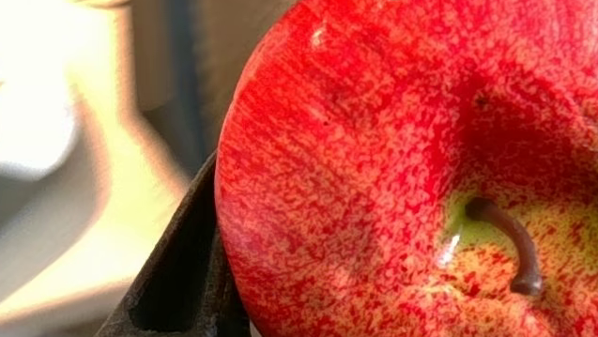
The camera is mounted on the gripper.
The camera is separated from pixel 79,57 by 46 centimetres.
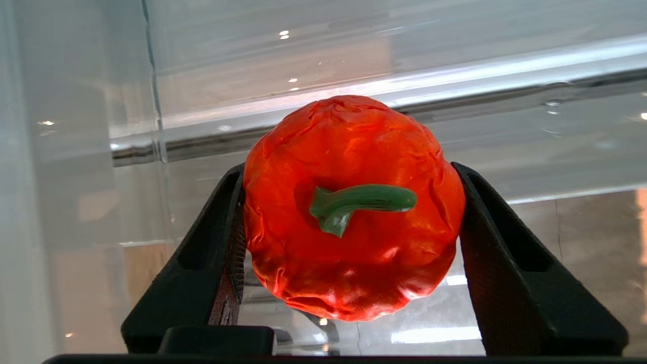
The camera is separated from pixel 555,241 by 90 centimetres.
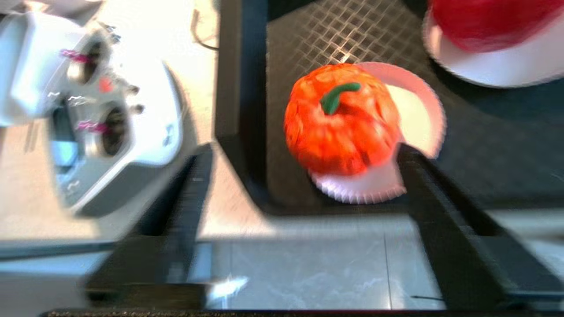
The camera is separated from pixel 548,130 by 18 centimetres.
